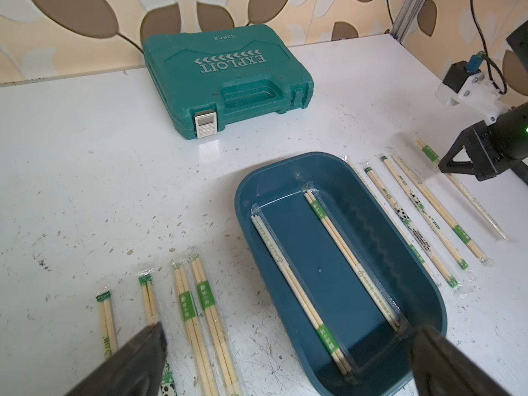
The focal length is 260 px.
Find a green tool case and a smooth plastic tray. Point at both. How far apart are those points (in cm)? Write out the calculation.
Green tool case: at (227, 77), depth: about 40.6 cm
Smooth plastic tray: at (348, 310), depth: about 30.5 cm
Gap in the image plane: about 34.6 cm
Depth gap = 40.6 - 30.5 = 10.1 cm
Total distance = sqrt(gap in the image plane^2 + depth gap^2) = sqrt(34.6^2 + 10.1^2) = 36.0 cm
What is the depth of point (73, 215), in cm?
30.6
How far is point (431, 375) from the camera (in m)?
0.084
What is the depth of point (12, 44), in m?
0.389
